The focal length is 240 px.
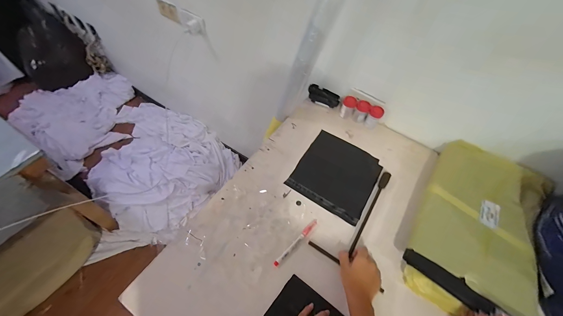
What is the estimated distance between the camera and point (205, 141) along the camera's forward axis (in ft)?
5.260

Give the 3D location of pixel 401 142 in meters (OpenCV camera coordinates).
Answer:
(0.388, -0.049, 0.763)

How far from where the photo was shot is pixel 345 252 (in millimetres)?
526

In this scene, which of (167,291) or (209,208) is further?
(209,208)

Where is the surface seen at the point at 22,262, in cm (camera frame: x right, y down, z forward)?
(-116.6, 47.2, 106.4)

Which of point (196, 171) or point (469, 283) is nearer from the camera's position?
point (469, 283)

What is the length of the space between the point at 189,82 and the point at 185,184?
75.7 cm

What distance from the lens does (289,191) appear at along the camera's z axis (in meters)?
0.636

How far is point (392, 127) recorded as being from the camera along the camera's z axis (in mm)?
765

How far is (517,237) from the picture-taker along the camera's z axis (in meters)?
0.545

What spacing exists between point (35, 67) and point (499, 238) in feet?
8.811

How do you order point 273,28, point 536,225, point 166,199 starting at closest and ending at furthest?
point 536,225 → point 166,199 → point 273,28

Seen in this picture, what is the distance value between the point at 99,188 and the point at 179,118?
64.8cm

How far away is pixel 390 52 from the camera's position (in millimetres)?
665

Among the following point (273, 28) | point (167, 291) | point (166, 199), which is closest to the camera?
point (167, 291)

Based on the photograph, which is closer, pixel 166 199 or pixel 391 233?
pixel 391 233

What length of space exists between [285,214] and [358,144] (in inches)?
13.33

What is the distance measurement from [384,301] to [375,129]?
0.499 meters

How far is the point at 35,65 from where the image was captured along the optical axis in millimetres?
1687

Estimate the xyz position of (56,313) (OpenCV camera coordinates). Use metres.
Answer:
(-1.045, 0.722, 1.096)

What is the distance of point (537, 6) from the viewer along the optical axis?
0.500 metres

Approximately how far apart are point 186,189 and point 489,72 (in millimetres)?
1412

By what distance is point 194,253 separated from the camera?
52.5 centimetres
